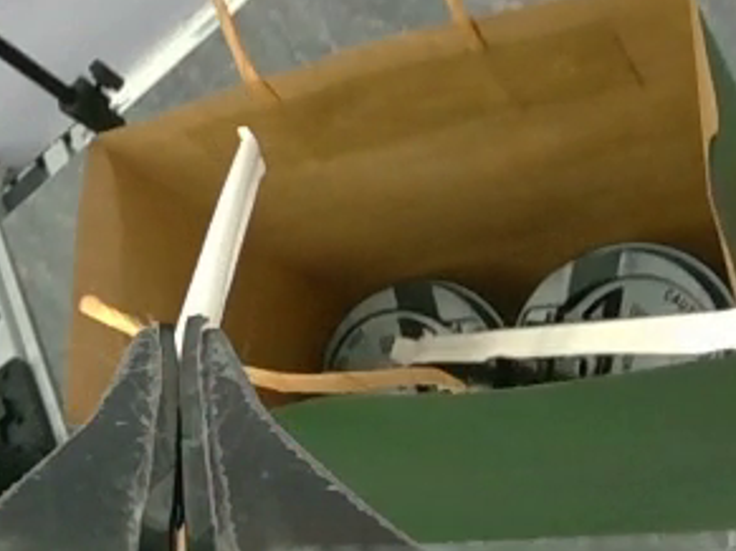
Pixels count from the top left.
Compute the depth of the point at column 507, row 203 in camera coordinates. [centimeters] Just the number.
44.6
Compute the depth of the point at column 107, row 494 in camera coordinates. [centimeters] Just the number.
8.7
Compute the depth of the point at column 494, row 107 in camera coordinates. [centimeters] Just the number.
38.0
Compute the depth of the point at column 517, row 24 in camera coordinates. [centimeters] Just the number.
33.7
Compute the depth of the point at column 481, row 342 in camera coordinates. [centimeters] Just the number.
39.7
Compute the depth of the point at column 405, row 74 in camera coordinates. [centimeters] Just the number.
36.1
